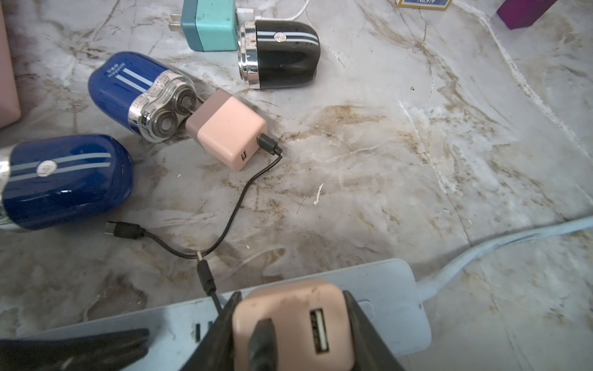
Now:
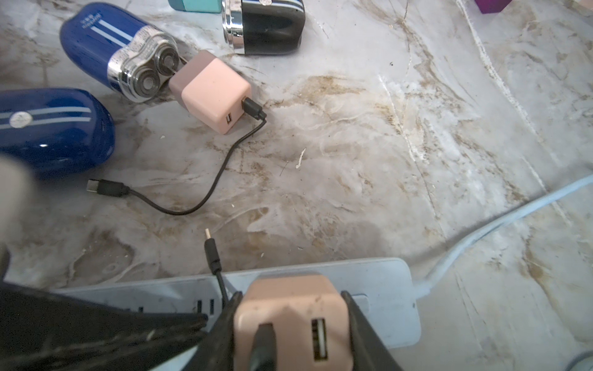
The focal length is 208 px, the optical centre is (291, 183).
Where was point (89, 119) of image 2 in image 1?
[109, 164]
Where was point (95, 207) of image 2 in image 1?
[112, 250]
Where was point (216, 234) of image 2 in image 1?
[230, 278]
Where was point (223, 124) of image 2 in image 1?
[238, 162]
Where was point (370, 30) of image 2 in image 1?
[387, 55]
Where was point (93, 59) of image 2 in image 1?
[116, 104]
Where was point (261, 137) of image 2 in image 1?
[277, 172]
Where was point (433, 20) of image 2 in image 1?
[455, 41]
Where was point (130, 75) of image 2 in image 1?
[149, 118]
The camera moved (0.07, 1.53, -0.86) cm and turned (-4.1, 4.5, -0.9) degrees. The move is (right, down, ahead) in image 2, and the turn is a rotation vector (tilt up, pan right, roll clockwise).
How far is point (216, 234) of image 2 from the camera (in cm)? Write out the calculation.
Match in image 1: (230, 278)
Lens distortion: small, but non-square pixels can throw off triangulation
Depth by eye ≈ 14.9 cm
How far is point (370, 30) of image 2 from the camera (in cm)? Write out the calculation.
Match in image 1: (387, 55)
Lens distortion: small, but non-square pixels can throw off triangulation
Depth by eye ≈ 22.2 cm
